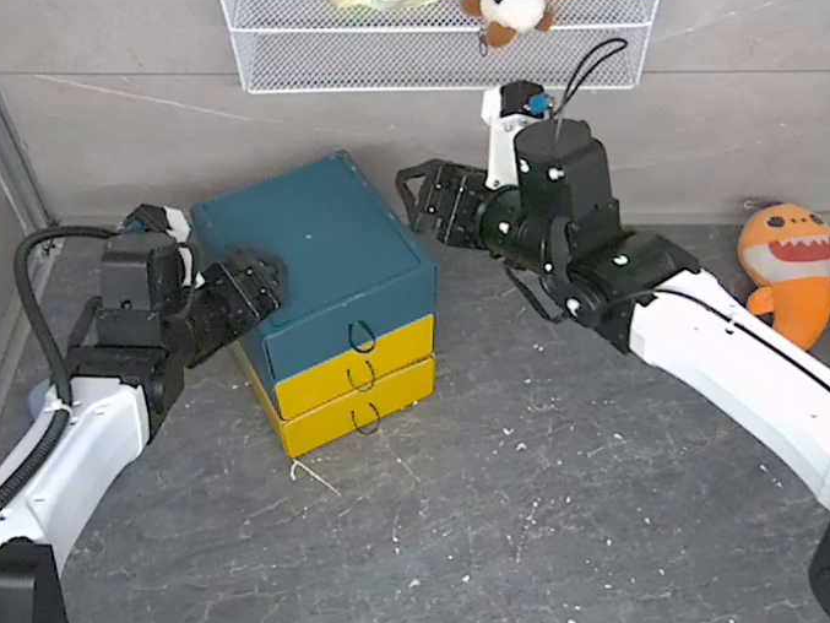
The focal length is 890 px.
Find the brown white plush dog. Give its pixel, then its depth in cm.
(510, 5), 87.2 cm
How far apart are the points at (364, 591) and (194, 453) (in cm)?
25.8
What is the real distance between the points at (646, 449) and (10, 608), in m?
0.73
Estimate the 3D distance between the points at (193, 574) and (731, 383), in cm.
59.8
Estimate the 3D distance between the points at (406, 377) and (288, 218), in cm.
21.5
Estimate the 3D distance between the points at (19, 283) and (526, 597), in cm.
56.1
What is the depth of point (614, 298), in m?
0.62
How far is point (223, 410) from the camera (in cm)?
105.0
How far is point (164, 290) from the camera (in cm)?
70.8
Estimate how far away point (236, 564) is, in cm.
92.4
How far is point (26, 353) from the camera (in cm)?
112.0
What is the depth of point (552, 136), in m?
0.66
